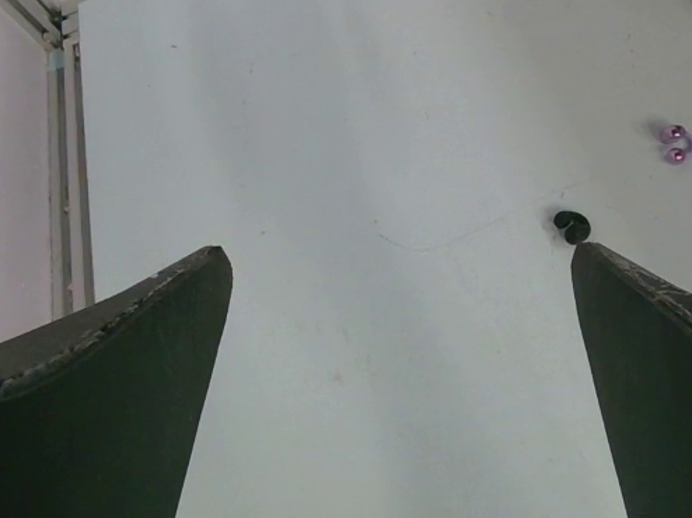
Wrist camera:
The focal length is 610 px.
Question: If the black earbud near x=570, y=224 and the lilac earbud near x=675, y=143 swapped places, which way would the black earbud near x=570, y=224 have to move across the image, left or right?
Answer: right

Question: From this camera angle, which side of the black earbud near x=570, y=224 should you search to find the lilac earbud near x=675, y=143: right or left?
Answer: right

